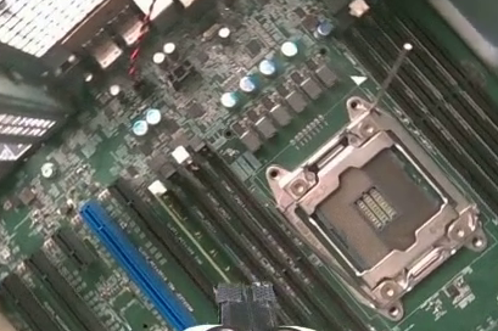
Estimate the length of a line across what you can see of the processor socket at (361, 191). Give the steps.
Real size ≈ 8.4 cm
Opposite edges: (322, 147), (432, 271)
Apparent size = √((432 − 322)² + (271 − 147)²) = 166 px
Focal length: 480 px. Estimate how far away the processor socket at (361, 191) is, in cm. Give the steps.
Distance from the camera = focal length × real size ÷ apparent size = 480 × 8.4 ÷ 166 = 24.3 cm
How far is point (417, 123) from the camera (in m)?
0.249
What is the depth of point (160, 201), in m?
0.259
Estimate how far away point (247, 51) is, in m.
0.259
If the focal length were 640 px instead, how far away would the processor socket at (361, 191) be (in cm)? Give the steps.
Distance from the camera = focal length × real size ÷ apparent size = 640 × 8.4 ÷ 166 = 32.4 cm
